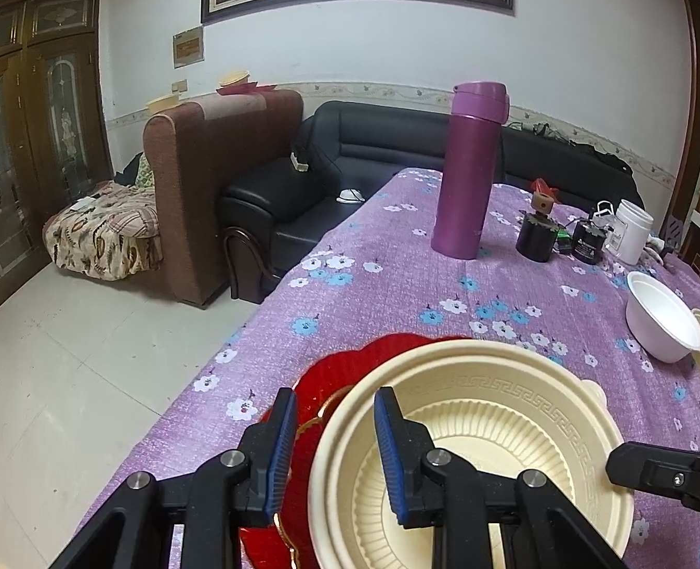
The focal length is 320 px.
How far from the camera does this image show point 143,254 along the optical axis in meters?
1.263

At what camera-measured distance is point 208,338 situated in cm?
128.6

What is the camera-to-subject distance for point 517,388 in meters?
0.142

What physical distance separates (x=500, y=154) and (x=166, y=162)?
4.751 feet

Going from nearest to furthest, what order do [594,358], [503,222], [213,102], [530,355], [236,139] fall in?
[530,355] → [594,358] → [503,222] → [213,102] → [236,139]

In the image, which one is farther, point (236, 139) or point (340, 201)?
point (340, 201)

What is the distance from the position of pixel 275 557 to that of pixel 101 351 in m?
1.575

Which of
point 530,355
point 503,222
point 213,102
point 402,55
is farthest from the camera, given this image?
point 402,55

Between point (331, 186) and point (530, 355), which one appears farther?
point (331, 186)

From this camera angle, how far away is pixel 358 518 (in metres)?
0.099

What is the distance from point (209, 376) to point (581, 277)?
48.7 centimetres

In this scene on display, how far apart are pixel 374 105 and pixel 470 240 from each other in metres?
1.468

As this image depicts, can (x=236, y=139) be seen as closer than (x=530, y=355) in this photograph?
No

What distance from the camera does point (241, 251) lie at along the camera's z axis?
1.360 metres

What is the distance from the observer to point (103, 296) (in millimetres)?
1491

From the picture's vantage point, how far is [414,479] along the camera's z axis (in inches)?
2.75

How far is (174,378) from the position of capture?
109.8cm

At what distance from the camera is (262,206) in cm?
122.9

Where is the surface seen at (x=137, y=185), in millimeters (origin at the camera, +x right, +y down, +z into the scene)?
(-1505, -748, 1853)

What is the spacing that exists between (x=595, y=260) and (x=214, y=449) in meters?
0.582

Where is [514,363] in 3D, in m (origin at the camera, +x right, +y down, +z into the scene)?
(0.083, 0.038, 0.142)

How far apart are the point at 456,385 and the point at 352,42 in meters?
1.925

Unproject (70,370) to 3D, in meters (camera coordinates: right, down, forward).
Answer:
(-1.330, 0.371, 1.041)
